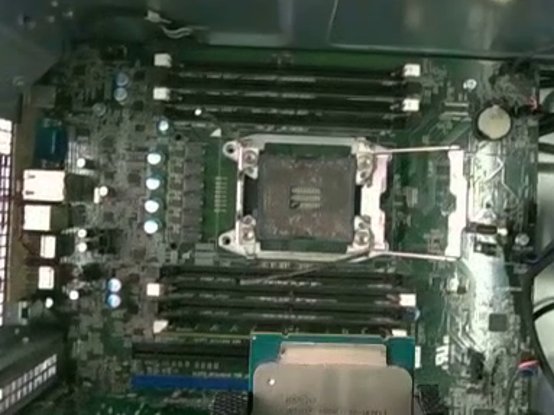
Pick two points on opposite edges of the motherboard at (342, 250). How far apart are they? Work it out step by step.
True size ≈ 30.4 cm
Endpoints: (20, 250), (531, 250)
Size in the image = 531 - 20 = 511 px
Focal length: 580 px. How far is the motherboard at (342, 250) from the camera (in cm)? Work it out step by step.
Depth = focal length * true size / size in the image = 580 * 30.4 / 511 = 34.5 cm
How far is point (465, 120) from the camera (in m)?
0.355
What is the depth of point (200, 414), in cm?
30.5
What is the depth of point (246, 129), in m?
0.351
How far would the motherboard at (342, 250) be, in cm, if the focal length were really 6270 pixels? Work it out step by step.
Depth = focal length * true size / size in the image = 6270 * 30.4 / 511 = 373.0 cm
